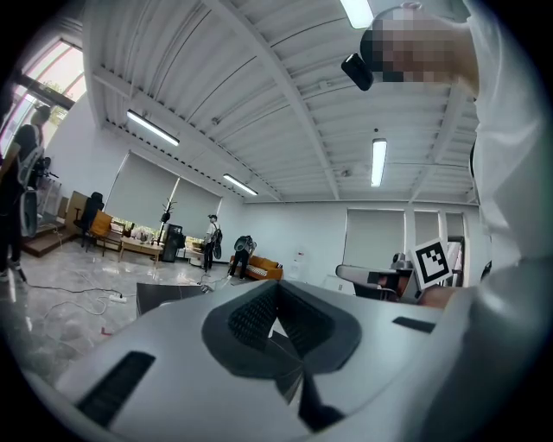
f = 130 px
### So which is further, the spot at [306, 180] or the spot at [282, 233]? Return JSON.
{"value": "spot at [282, 233]"}

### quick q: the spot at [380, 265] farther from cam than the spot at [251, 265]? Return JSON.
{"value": false}

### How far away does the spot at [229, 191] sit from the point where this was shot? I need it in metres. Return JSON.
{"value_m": 4.95}

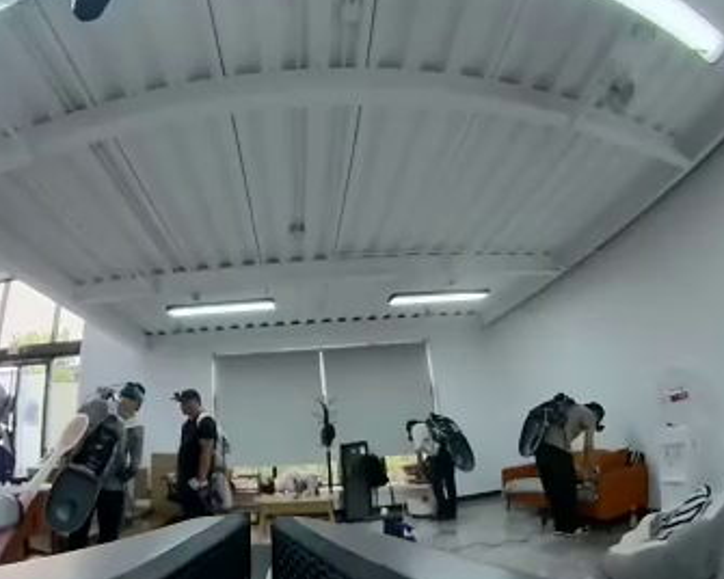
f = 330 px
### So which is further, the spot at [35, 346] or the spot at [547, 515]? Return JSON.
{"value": "spot at [35, 346]"}

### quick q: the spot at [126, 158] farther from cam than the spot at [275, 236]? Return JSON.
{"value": false}

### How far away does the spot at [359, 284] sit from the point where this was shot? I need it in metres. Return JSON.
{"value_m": 4.06}

